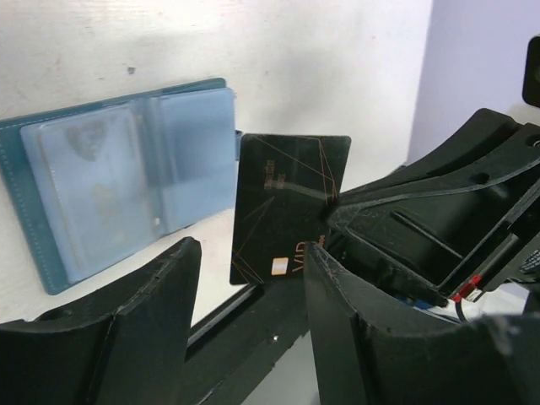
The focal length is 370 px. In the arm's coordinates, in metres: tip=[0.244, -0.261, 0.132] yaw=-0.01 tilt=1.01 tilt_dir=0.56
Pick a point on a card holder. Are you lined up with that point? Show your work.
Card holder: at (118, 166)
Spot straight below the gripper: (99, 188)
Gap right in the image ≈ 0.014 m
Gap up in the image ≈ 0.010 m
Image right, in the arm's axes = (cos(yaw), sin(yaw)) = (cos(-0.01), sin(-0.01)) = (1.000, -0.010)
Image up, in the arm's axes = (-sin(yaw), cos(yaw)) = (0.010, 1.000)
Move = gap right × image right + gap up × image up = 0.014 × (1.000, -0.010) + 0.010 × (0.010, 1.000) = (0.014, 0.010) m
Goal = tip + move = (0.244, -0.261) + (0.014, 0.010) = (0.258, -0.251) m
Distance to move = √(0.014² + 0.010²) = 0.017 m
Lined up (within 0.02 m)? 0.017 < 0.02, so yes
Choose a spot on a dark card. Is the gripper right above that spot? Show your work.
Dark card: at (292, 166)
Spot straight below the gripper: (99, 188)
Gap right in the image ≈ 0.036 m
Gap up in the image ≈ 0.025 m
Image right, in the arm's axes = (cos(yaw), sin(yaw)) = (cos(-0.01), sin(-0.01)) = (1.000, -0.010)
Image up, in the arm's axes = (-sin(yaw), cos(yaw)) = (0.010, 1.000)
Move = gap right × image right + gap up × image up = 0.036 × (1.000, -0.010) + 0.025 × (0.010, 1.000) = (0.036, 0.025) m
Goal = tip + move = (0.244, -0.261) + (0.036, 0.025) = (0.280, -0.236) m
Distance to move = √(0.036² + 0.025²) = 0.044 m
Lined up (within 0.02 m)? 0.044 ≥ 0.02, so no
